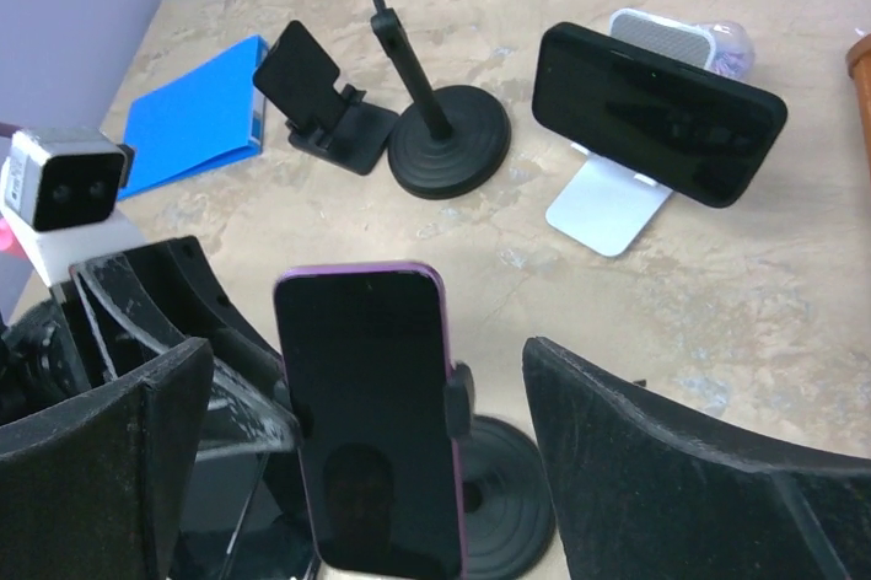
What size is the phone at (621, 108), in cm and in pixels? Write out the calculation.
Physical size: about 14.8 cm
Endpoints: (536, 78), (764, 158)
Apparent size = sqrt((764 - 536)^2 + (158 - 78)^2) = 242 px
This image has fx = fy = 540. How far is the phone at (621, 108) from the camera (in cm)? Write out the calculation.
Distance = focal length * physical size / apparent size = 540 * 14.8 / 242 = 33.0 cm
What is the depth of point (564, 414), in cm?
12.0
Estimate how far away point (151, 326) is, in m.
0.236
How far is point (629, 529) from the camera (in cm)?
9.0
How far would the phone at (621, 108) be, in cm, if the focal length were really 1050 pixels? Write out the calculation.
Distance = focal length * physical size / apparent size = 1050 * 14.8 / 242 = 64.2 cm
